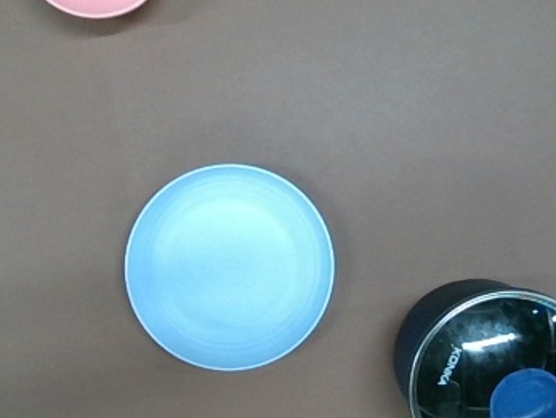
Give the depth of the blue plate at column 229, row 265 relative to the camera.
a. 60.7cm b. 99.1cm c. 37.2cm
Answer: a
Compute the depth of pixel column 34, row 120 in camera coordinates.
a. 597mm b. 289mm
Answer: a
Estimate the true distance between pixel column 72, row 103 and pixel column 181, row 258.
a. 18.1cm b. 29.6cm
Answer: a
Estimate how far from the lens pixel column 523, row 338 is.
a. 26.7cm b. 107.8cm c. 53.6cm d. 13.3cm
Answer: c
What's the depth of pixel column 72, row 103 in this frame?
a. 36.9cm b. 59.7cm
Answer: b
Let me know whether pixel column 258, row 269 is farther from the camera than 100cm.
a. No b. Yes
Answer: a
